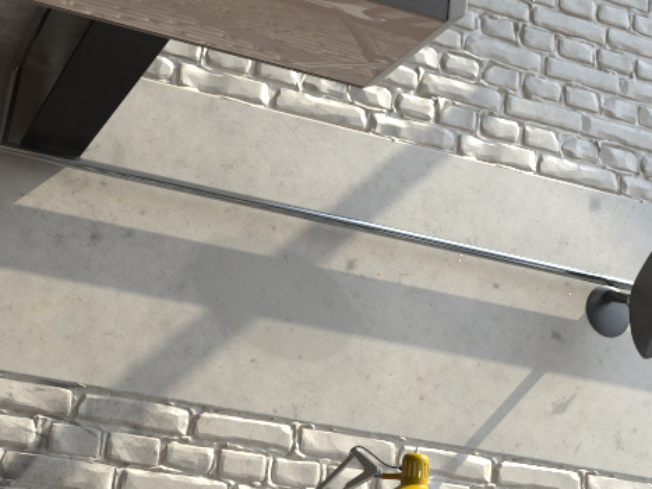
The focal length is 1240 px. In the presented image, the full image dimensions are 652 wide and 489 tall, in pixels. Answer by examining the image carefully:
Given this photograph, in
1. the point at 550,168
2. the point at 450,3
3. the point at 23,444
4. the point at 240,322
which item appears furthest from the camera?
the point at 550,168

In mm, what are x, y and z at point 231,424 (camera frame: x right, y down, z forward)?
(-227, 424, 3013)

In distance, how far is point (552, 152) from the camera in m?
3.56

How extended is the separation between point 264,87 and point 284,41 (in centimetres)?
253

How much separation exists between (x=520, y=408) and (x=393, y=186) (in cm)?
67

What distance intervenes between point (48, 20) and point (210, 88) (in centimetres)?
54

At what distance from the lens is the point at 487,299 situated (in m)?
3.36

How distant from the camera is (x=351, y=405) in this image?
10.3 ft

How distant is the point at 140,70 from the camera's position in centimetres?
242

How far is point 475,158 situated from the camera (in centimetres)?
345

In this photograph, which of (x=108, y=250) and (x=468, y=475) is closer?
(x=108, y=250)

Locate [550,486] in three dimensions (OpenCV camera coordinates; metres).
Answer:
(0.58, 0.62, 3.31)

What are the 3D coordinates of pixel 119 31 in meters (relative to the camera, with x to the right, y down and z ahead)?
(-0.38, -0.39, 2.25)

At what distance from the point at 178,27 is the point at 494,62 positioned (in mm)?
2897

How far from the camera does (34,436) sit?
283cm

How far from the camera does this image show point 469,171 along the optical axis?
3.43m

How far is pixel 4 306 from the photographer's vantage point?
286 centimetres

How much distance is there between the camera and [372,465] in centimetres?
246

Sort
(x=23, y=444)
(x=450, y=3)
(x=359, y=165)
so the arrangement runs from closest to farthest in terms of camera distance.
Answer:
(x=450, y=3), (x=23, y=444), (x=359, y=165)

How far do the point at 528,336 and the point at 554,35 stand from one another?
0.91m

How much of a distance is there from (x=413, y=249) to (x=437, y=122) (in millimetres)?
381

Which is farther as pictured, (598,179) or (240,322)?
(598,179)

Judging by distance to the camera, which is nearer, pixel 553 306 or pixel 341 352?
pixel 341 352
